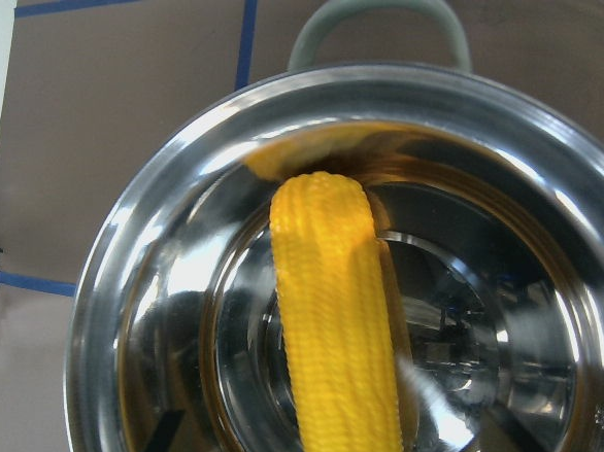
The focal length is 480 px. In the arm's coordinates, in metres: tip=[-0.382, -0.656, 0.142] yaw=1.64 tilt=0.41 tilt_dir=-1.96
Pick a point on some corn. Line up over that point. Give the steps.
Corn: pixel (330, 287)
Spot straight below the gripper: (363, 388)
Offset right in the image ~ -0.013 m
Offset up in the image ~ 0.043 m
Image right, in the arm's axes = (cos(yaw), sin(yaw)) = (cos(1.64), sin(1.64)) = (-0.069, 0.998)
Image up, in the arm's axes = (-sin(yaw), cos(yaw)) = (-0.998, -0.069)
Move = offset right * image right + offset up * image up = -0.013 * (-0.069, 0.998) + 0.043 * (-0.998, -0.069) = (-0.042, -0.016) m
New position = tip + move = (-0.382, -0.656) + (-0.042, -0.016) = (-0.424, -0.672) m
Distance to move = sqrt((-0.042)**2 + (-0.016)**2) = 0.045 m
Already lined up (within 0.02 m)? 0.045 >= 0.02, so no
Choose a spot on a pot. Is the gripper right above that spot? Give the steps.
Pot: pixel (495, 196)
Spot straight below the gripper: (363, 388)
Offset right in the image ~ 0.056 m
Offset up in the image ~ 0.081 m
Image right, in the arm's axes = (cos(yaw), sin(yaw)) = (cos(1.64), sin(1.64)) = (-0.069, 0.998)
Image up, in the arm's axes = (-sin(yaw), cos(yaw)) = (-0.998, -0.069)
Move = offset right * image right + offset up * image up = 0.056 * (-0.069, 0.998) + 0.081 * (-0.998, -0.069) = (-0.085, 0.050) m
New position = tip + move = (-0.382, -0.656) + (-0.085, 0.050) = (-0.467, -0.606) m
Distance to move = sqrt((-0.085)**2 + 0.050**2) = 0.099 m
Lined up (within 0.02 m)? 0.099 >= 0.02, so no
